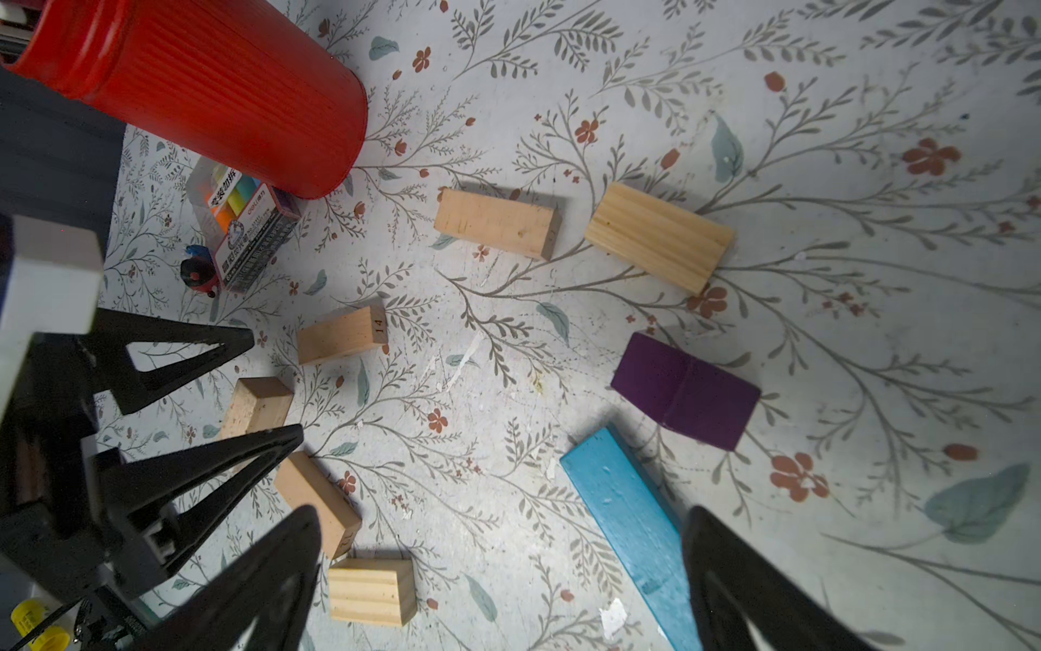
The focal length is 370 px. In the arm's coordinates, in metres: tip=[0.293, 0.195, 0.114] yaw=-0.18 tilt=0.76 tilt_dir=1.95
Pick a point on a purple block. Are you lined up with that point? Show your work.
Purple block: at (685, 388)
Where the gripper would land if it went straight down: (583, 458)
Offset right in the picture ≈ 0.045 m
Offset up in the picture ≈ 0.031 m
Picture right, in the arm's axes = (cos(yaw), sin(yaw)) = (cos(-0.18), sin(-0.18)) = (0.984, -0.179)
Picture up, in the arm's axes = (-sin(yaw), cos(yaw)) = (0.179, 0.984)
Move = offset right · picture right + offset up · picture up = 0.045 · (0.984, -0.179) + 0.031 · (0.179, 0.984) = (0.050, 0.022) m
New position = tip + move = (0.293, 0.195) + (0.050, 0.022) = (0.343, 0.217) m
Distance to move = √(0.050² + 0.022²) = 0.055 m
Lined up (within 0.02 m)? 0.055 ≥ 0.02, so no
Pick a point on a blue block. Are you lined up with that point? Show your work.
Blue block: at (625, 529)
Where the gripper would land if it went straight down: (583, 458)
Offset right in the picture ≈ 0.017 m
Offset up in the picture ≈ -0.028 m
Picture right, in the arm's axes = (cos(yaw), sin(yaw)) = (cos(-0.18), sin(-0.18)) = (0.984, -0.179)
Picture up, in the arm's axes = (-sin(yaw), cos(yaw)) = (0.179, 0.984)
Move = offset right · picture right + offset up · picture up = 0.017 · (0.984, -0.179) + (-0.028) · (0.179, 0.984) = (0.012, -0.031) m
New position = tip + move = (0.293, 0.195) + (0.012, -0.031) = (0.305, 0.164) m
Distance to move = √(0.012² + (-0.031)²) = 0.033 m
Lined up (within 0.02 m)? 0.033 ≥ 0.02, so no
